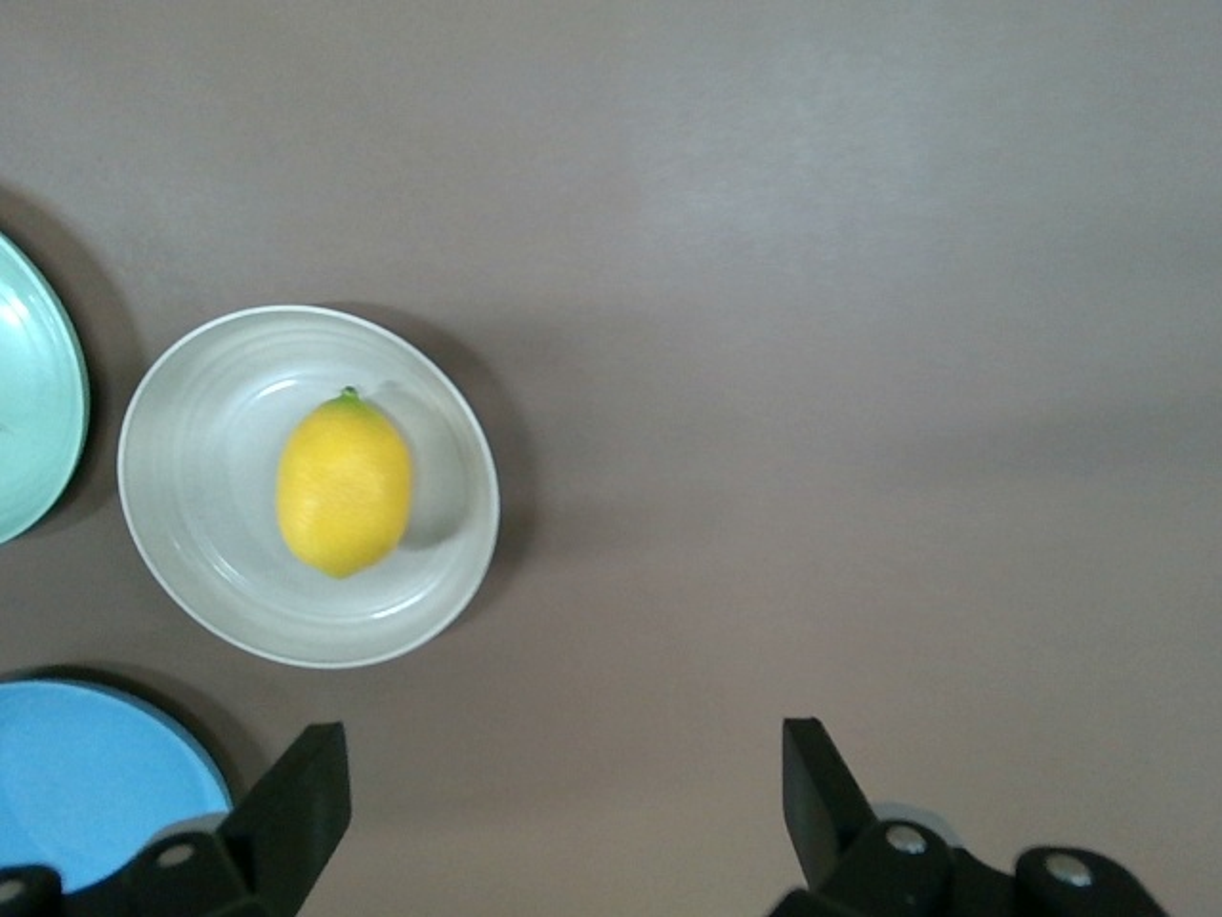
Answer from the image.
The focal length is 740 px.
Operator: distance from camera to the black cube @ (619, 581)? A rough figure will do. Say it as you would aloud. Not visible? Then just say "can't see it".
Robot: can't see it
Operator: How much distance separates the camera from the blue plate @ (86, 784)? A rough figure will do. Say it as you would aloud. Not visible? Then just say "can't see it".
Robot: Forty-five centimetres.
